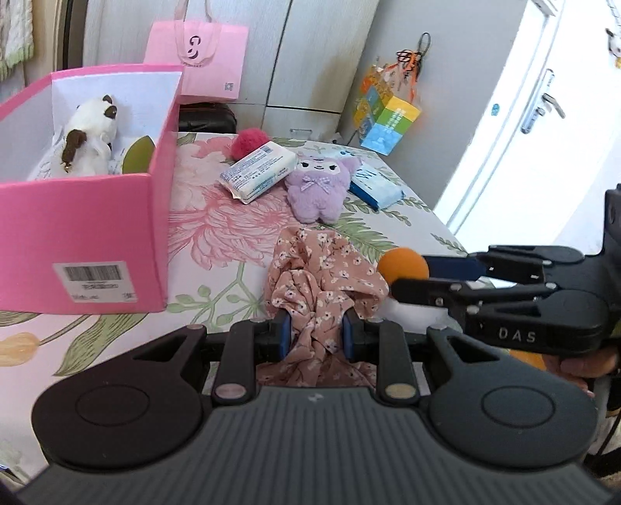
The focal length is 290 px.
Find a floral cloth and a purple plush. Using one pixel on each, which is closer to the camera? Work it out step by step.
Floral cloth: at (318, 276), depth ≈ 14.7 cm
Purple plush: at (318, 185), depth ≈ 29.9 cm
Compare the depths: 14.7 < 29.9
Answer: floral cloth
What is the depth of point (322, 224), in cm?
30.2
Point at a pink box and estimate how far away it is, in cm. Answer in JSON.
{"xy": [106, 225], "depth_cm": 11.4}
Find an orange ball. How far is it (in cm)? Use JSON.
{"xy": [402, 262], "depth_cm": 19.9}
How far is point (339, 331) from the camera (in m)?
0.127
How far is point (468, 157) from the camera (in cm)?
65.4
